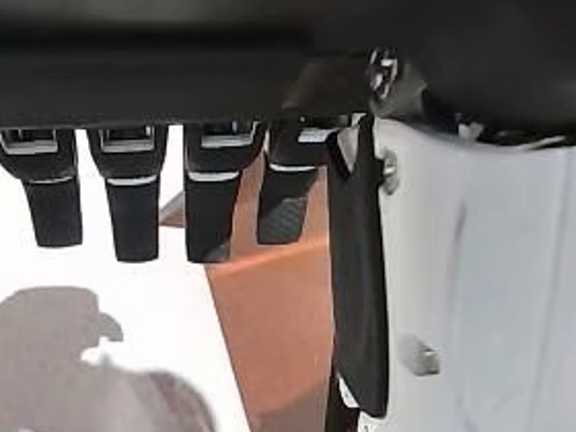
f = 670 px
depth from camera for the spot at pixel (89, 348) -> The estimated depth of the spot at pixel (89, 348) from the camera is 52.9 centimetres.
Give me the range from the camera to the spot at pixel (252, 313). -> The depth of the spot at pixel (252, 313) is 60.1 centimetres.
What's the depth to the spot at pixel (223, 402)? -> The scene depth at the spot at pixel (223, 402) is 56.2 centimetres.
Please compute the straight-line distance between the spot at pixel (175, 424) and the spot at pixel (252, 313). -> Straight-line distance, the spot at pixel (175, 424) to the spot at pixel (252, 313): 12.3 centimetres.
